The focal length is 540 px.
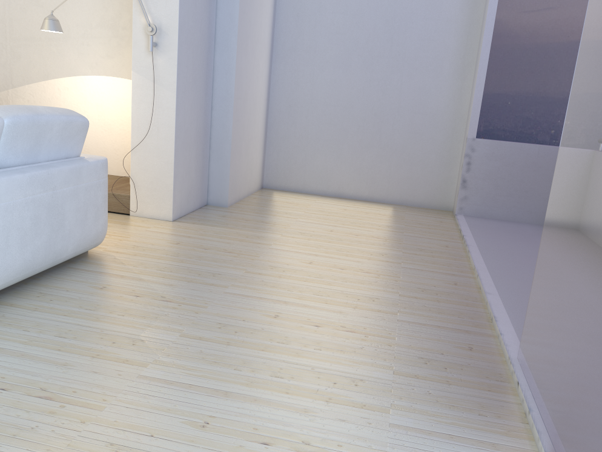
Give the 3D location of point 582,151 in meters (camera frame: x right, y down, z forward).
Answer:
(0.93, -0.25, 1.77)

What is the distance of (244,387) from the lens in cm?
192

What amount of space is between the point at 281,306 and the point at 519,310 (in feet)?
4.11

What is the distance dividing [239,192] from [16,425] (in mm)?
3578

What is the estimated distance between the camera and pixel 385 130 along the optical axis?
18.0 feet

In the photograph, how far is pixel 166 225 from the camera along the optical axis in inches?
157

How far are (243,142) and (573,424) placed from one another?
3924 millimetres

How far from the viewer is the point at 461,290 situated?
314cm

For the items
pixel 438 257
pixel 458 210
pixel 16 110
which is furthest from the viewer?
pixel 458 210

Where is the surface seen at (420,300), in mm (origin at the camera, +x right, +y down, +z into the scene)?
(648, 407, 2919)

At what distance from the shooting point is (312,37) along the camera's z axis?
17.8ft

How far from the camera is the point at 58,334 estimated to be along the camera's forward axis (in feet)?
7.16

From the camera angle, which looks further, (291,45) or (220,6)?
(291,45)

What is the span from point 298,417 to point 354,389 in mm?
286

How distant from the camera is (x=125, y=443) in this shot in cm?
157

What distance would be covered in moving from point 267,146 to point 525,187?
263cm

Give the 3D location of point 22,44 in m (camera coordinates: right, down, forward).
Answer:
(-2.49, -1.62, 4.81)

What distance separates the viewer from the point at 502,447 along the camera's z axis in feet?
5.60

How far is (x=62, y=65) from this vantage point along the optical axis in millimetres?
4777

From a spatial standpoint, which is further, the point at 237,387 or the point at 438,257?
the point at 438,257

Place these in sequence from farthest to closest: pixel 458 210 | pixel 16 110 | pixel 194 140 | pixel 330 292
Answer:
pixel 458 210 > pixel 194 140 > pixel 330 292 > pixel 16 110

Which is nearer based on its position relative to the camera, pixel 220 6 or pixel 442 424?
pixel 442 424

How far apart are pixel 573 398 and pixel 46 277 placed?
2436 mm
